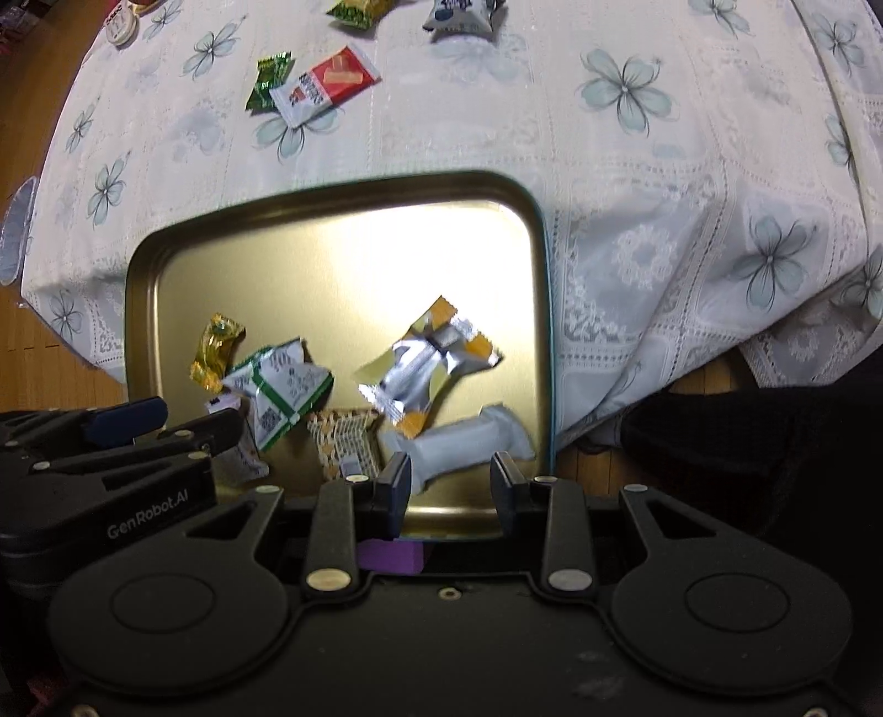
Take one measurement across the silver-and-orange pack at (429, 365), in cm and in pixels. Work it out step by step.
Real size ≈ 7.6 cm
Edge pixels: (378, 411), (475, 325)
Size in the image = √((475 − 378)² + (411 − 325)²) = 130 px
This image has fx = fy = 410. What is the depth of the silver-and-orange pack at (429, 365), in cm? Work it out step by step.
Distance = focal length × real size / size in the image = 410 × 7.6 / 130 = 24.0 cm
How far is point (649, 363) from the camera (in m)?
0.284
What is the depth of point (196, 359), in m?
0.256
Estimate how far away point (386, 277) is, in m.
0.253
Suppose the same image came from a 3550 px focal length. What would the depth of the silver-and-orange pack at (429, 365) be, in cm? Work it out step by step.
Distance = focal length × real size / size in the image = 3550 × 7.6 / 130 = 207.5 cm
